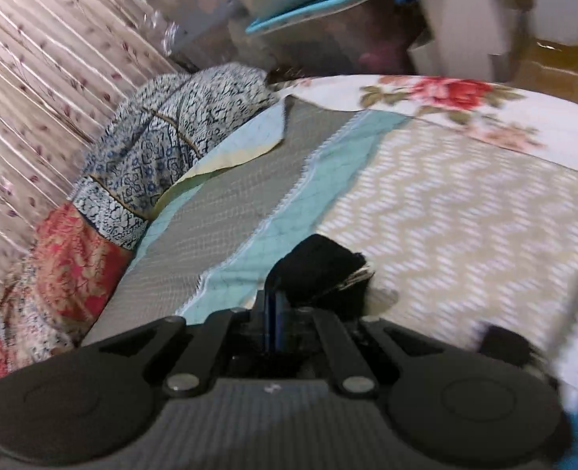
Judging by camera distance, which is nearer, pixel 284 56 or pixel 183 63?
pixel 284 56

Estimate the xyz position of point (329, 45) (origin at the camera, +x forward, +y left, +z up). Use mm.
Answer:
(487, -85, 368)

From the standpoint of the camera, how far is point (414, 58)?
1.355 feet

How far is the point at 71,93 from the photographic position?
82.6cm

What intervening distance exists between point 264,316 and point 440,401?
66 millimetres

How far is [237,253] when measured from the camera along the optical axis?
1.304ft

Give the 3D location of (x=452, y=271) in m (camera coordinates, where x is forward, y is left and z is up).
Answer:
(0.215, -0.135, -0.031)

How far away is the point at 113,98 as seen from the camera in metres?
0.95

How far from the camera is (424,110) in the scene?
31.8 cm

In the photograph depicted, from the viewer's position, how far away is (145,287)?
1.683 feet

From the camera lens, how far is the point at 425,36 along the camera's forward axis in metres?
0.37

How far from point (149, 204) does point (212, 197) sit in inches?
7.68

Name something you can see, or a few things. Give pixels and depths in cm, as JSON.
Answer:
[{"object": "rose-print sheet", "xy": [456, 98], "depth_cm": 30.0}]

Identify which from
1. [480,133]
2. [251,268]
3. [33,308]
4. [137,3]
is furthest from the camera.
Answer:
[137,3]

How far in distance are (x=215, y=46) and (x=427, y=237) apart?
0.84 m

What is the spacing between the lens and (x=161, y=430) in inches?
1.56

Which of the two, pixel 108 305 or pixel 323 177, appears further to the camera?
pixel 108 305

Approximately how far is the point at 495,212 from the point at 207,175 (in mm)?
515
